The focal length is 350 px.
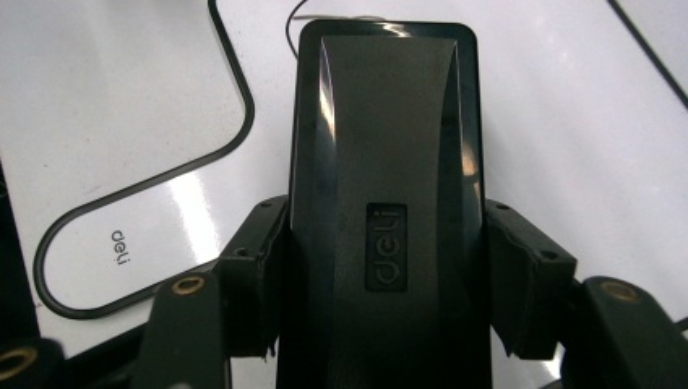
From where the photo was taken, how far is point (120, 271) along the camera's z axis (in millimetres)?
126

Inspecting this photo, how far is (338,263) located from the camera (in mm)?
75

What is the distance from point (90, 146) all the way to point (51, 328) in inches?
2.72

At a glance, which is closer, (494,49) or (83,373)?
(83,373)

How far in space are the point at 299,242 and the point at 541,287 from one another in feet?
0.154

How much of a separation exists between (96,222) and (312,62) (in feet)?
0.344

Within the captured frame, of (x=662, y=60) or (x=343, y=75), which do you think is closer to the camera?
(x=343, y=75)

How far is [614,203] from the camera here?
0.131 meters

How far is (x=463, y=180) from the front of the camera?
78 mm

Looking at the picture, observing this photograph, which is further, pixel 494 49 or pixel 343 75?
pixel 494 49

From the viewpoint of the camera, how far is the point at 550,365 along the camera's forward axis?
0.344 feet

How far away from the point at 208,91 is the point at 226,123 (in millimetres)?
17

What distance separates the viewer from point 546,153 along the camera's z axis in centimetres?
13.6

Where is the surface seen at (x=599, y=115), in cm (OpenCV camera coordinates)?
(10.2, -3.1, 14.0)

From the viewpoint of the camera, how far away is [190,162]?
0.137 metres

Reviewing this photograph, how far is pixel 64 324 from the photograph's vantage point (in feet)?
0.406

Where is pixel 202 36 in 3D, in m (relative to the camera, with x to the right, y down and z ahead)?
(-0.062, -0.069, 0.154)
